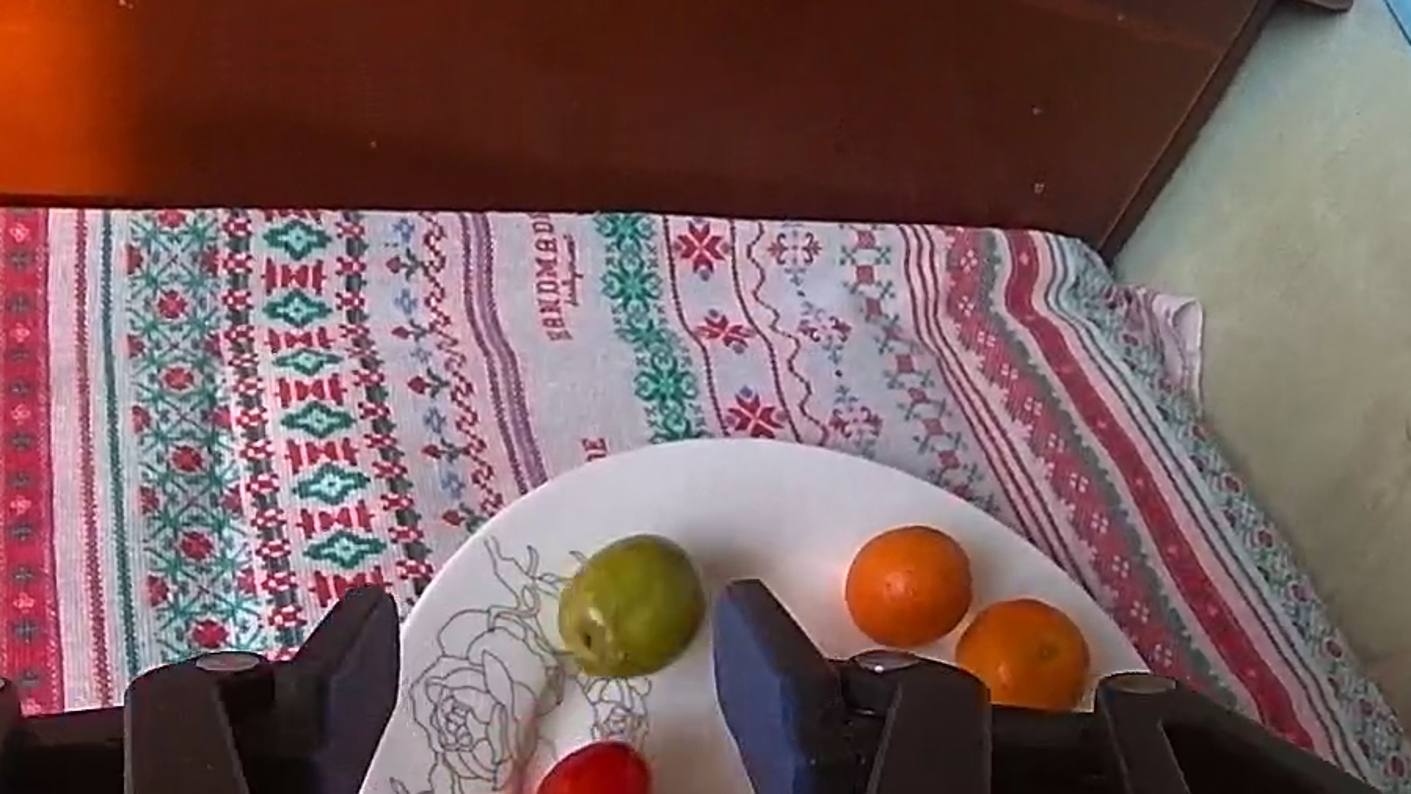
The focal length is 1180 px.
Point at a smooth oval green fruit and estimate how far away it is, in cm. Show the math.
Pixel: (631, 604)
Endpoints: (630, 537), (630, 678)
Apparent size = 678 - 537 = 141 px
True size ≈ 2.9 cm
Depth = focal length × true size / apparent size = 1180 × 2.9 / 141 = 24.3 cm
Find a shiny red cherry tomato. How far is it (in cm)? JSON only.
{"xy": [592, 793], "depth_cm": 20.3}
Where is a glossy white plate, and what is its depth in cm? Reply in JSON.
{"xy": [765, 487], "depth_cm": 28.0}
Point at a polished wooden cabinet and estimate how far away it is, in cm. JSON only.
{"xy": [498, 0], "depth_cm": 28.4}
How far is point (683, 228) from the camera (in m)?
0.34
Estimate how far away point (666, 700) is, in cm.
24.0
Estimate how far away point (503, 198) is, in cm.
33.2
